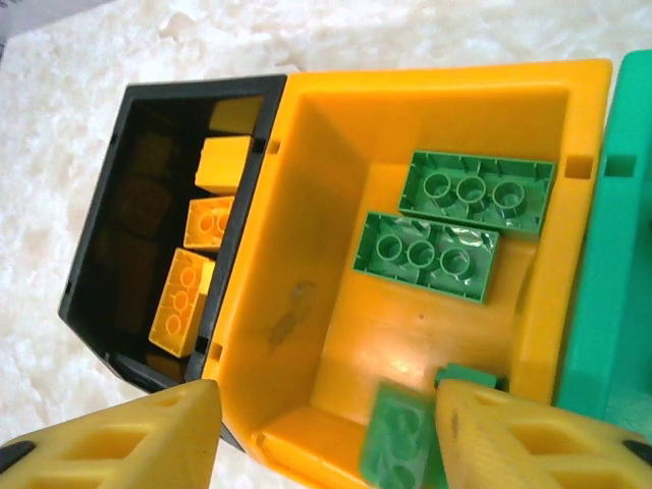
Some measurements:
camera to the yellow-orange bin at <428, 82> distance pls about 14.3 centimeters
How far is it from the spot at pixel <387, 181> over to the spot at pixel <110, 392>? about 26.6 centimeters
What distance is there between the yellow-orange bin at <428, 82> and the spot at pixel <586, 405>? about 11.2 centimeters
